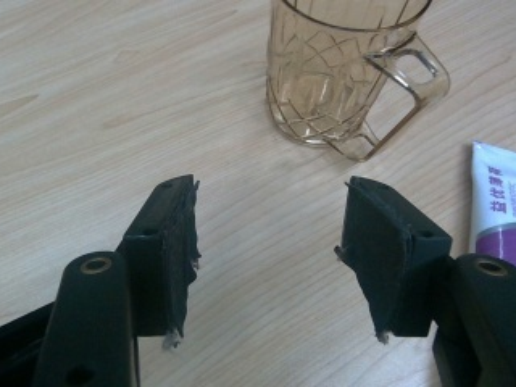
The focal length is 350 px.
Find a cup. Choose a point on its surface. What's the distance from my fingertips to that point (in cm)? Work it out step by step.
Where the fingertips would meet: at (268, 217), depth ≈ 11.4 cm
Cup: at (342, 41), depth ≈ 15.7 cm
Ahead = object depth − fingertip depth = 15.7 − 11.4 = 4.3 cm
Right of the fingertips ≈ 3.7 cm
Down from the fingertips ≈ -7.6 cm
Distance = √(ahead² + right² + down²) = √(4.3² + 3.7² + (-7.6)²) = 9.5 cm
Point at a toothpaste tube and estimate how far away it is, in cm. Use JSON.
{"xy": [508, 173], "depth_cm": 22.0}
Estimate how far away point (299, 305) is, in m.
0.201
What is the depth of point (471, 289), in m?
0.063
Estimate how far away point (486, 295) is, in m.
0.061
